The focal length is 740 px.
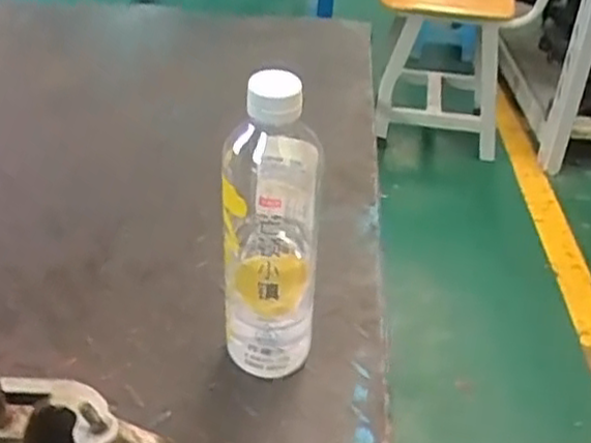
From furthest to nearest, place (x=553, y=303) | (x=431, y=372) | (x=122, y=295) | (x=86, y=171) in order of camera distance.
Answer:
(x=553, y=303) > (x=431, y=372) > (x=86, y=171) > (x=122, y=295)

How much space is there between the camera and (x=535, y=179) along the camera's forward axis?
7.237ft

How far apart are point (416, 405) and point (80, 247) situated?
790 millimetres

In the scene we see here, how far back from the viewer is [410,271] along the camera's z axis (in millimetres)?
1735

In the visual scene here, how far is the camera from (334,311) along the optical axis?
1.904ft

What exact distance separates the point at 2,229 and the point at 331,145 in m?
0.33

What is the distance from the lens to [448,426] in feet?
4.16

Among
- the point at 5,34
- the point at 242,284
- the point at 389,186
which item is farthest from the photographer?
the point at 389,186

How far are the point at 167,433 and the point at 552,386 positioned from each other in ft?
3.64

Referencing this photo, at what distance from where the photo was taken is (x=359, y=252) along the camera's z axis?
0.65 m

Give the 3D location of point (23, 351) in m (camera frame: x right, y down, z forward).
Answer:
(-0.198, 0.095, 0.535)

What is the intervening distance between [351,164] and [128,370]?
1.107 ft

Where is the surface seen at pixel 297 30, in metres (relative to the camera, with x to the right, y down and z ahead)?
(0.003, -0.244, 0.948)

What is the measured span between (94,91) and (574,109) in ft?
5.46

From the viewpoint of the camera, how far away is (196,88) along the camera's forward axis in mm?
1026

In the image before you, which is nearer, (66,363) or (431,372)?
(66,363)

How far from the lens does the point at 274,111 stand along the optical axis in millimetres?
405

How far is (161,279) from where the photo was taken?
62.2 cm

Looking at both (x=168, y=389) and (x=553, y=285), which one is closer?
(x=168, y=389)

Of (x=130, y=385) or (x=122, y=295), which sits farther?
(x=122, y=295)

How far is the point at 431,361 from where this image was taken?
4.448 feet

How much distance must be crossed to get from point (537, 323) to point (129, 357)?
47.60 inches

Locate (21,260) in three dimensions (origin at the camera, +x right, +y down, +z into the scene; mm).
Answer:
(-237, 34, 634)
